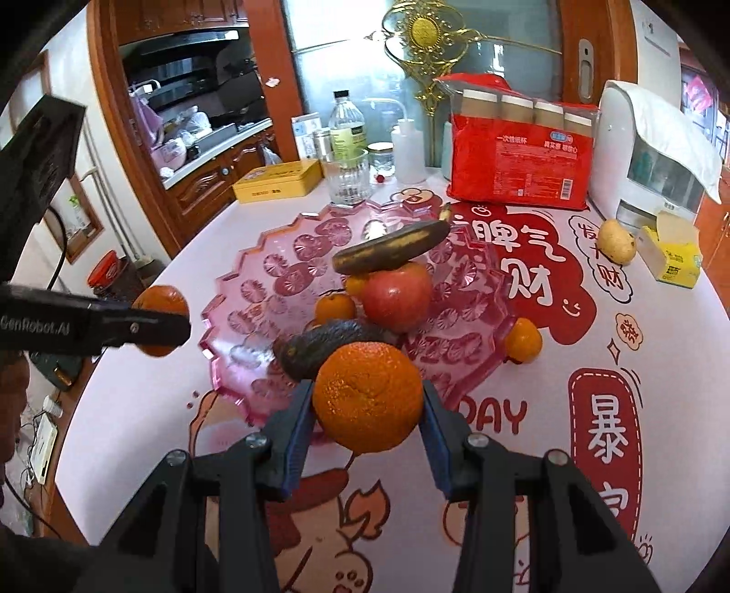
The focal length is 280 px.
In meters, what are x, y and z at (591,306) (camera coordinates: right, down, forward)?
(0.276, -0.009, 0.259)

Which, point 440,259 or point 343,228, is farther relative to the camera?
point 343,228

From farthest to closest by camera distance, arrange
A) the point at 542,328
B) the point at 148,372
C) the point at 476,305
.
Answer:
the point at 148,372, the point at 542,328, the point at 476,305

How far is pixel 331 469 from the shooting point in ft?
0.642

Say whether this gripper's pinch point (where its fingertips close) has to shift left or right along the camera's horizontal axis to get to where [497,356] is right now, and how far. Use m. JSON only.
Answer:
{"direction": "right", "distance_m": 0.084}

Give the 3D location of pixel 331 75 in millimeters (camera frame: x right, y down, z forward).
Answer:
(-80, -546, 460)

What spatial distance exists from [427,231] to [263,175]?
18.48 inches

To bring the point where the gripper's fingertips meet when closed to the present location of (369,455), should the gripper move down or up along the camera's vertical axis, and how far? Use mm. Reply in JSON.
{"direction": "down", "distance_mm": 75}

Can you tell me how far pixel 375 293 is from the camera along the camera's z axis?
0.237 metres

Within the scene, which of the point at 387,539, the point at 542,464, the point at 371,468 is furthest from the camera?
the point at 371,468

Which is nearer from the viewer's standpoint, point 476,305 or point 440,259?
point 476,305

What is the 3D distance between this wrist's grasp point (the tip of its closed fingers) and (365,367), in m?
0.036

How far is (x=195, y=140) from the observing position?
3.498 ft

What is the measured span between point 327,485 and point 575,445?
21.2 centimetres

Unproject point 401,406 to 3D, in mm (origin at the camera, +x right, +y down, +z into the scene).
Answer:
(12, 32, 92)

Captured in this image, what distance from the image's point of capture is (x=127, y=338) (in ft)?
0.323

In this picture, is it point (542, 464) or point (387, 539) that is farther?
point (387, 539)

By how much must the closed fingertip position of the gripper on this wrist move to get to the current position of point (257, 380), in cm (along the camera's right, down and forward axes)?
(-8.6, 1.5, 7.2)

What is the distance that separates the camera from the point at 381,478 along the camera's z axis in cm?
18.7

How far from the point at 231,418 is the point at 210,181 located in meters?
1.460

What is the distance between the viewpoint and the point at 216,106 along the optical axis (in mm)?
1497

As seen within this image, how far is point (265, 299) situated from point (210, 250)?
25.6 cm

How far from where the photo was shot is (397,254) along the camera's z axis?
23.4 cm

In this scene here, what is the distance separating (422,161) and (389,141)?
0.114 meters

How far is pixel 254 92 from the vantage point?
4.716 ft

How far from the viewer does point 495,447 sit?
0.229 ft

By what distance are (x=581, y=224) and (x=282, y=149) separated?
0.695 m
